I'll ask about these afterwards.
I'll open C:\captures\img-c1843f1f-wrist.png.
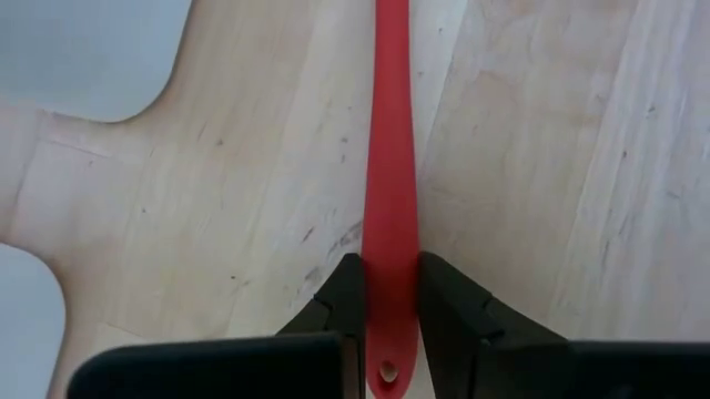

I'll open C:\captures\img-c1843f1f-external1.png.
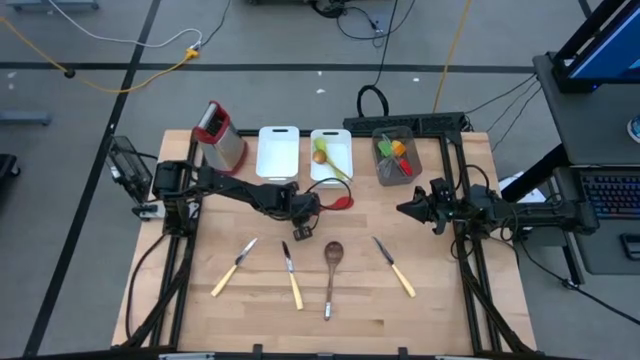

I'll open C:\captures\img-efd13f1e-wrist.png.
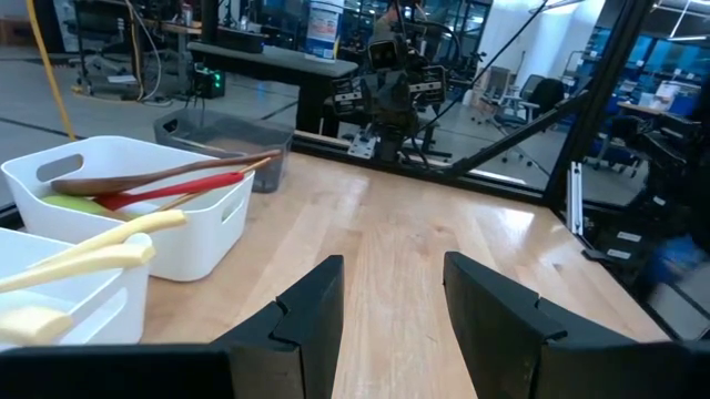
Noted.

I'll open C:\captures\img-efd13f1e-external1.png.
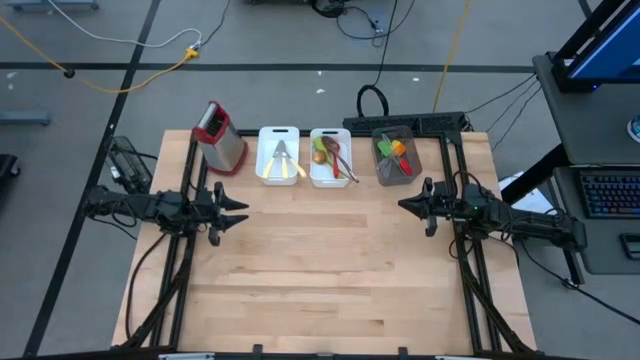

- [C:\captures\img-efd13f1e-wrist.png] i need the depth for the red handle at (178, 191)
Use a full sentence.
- The depth of the red handle at (178, 191) is 15.1 in.
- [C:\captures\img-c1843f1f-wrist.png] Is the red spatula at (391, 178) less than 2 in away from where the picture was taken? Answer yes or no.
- no
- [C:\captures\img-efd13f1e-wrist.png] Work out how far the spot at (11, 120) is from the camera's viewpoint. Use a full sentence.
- The spot at (11, 120) lies at roughly 111.6 in from the camera.
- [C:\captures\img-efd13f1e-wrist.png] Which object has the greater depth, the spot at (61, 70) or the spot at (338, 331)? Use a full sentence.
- Of the spot at (61, 70) and the spot at (338, 331), the more remote from the camera is the spot at (61, 70).
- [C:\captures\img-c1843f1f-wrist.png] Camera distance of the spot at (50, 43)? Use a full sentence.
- The spot at (50, 43) sits 4.0 in from the camera.
